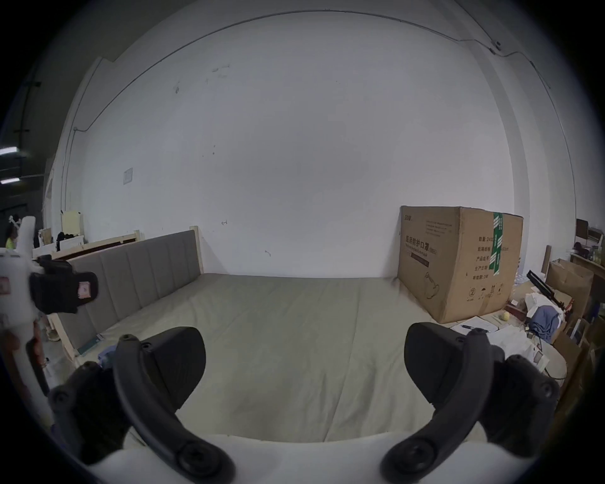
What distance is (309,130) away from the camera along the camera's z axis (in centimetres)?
106.0

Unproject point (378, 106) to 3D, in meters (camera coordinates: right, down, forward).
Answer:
(0.539, -0.958, 0.952)

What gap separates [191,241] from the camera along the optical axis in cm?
119.2

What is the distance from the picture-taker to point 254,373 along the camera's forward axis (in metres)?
0.43

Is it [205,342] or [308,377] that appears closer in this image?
[308,377]

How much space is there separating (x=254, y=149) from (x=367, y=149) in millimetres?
770

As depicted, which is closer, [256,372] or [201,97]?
[256,372]

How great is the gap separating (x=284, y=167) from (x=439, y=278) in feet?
3.61

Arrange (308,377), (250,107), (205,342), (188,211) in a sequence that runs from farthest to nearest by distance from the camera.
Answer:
(188,211) > (250,107) > (205,342) > (308,377)

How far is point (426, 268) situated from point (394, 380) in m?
0.60

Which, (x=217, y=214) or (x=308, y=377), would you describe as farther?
(x=217, y=214)

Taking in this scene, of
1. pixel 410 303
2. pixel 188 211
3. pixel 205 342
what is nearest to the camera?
pixel 205 342

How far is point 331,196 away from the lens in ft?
3.71

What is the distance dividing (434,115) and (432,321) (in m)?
1.41

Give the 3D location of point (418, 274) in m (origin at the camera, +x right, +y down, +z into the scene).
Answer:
(0.635, 0.176, 0.837)

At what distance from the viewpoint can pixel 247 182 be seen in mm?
1180

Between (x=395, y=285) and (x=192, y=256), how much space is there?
1442 millimetres

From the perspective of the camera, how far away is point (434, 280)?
2.225 ft

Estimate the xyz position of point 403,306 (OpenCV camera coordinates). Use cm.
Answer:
(50.2, 31.7, 76.3)

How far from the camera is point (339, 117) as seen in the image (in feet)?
3.32

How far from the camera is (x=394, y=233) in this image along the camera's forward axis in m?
1.12

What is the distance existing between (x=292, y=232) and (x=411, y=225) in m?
0.77

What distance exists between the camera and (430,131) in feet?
3.03
